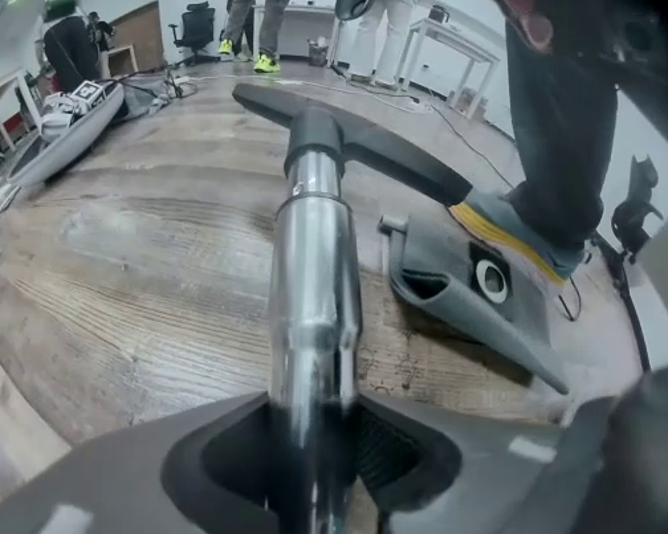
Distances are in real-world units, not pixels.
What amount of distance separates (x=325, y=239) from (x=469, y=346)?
0.211 meters

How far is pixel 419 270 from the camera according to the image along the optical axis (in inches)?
8.13

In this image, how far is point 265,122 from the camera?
0.407 metres

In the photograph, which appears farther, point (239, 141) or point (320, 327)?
point (239, 141)

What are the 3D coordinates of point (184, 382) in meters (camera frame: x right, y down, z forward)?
(-0.115, 0.088, 0.114)

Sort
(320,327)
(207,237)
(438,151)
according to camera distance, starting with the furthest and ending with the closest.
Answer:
(438,151), (207,237), (320,327)

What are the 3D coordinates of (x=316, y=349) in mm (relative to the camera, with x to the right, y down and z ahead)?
(-7, 33, 75)

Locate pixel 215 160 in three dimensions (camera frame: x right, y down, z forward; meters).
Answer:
(-0.187, -0.180, 0.279)

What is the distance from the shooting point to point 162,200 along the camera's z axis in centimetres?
20.9

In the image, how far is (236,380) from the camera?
0.414ft

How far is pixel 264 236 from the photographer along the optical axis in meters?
0.210

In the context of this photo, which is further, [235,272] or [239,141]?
[239,141]

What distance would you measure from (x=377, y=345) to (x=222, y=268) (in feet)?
0.538

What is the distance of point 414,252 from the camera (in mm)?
226

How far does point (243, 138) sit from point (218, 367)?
0.405 m

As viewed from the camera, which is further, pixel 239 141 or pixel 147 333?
pixel 239 141

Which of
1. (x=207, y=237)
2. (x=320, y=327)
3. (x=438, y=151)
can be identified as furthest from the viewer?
(x=438, y=151)

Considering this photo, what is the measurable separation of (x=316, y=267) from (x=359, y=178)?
0.284m

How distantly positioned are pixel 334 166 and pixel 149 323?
195mm

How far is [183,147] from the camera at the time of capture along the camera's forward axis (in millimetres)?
295

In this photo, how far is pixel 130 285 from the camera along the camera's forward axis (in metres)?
0.140

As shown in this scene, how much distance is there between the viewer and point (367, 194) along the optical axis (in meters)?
0.301

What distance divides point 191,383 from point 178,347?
0.033 meters
